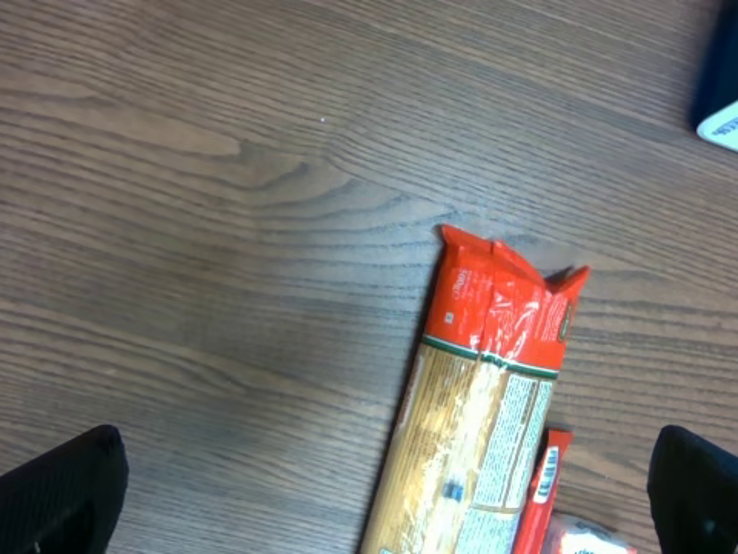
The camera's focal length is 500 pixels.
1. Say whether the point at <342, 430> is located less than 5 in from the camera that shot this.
No
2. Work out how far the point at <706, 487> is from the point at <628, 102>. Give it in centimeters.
30.1 cm
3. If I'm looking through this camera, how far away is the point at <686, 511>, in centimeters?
7.7 cm
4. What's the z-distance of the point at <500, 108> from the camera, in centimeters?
30.4 cm
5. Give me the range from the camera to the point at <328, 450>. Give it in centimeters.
29.8 cm
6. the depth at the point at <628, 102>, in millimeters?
313 mm
